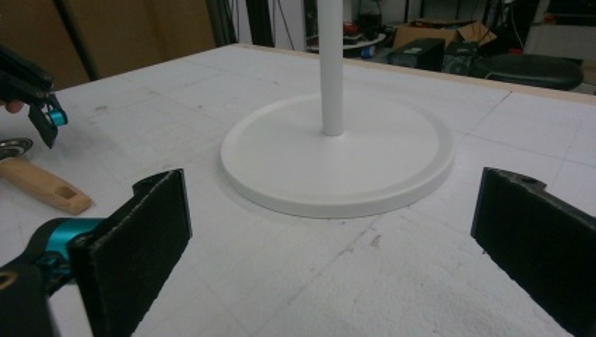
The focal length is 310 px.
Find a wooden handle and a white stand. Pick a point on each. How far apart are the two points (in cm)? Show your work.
Wooden handle: at (27, 177), depth ≈ 25.0 cm
White stand: at (309, 169), depth ≈ 23.3 cm
Offset in the image plane ≈ 23.2 cm
Depth offset = 25.0 - 23.3 = 1.7 cm
Straight-line distance = sqrt(offset in the image plane^2 + depth offset^2) = sqrt(23.2^2 + 1.7^2) = 23.3 cm
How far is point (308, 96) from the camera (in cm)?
36.3
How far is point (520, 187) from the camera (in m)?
0.07
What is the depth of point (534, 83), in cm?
92.4
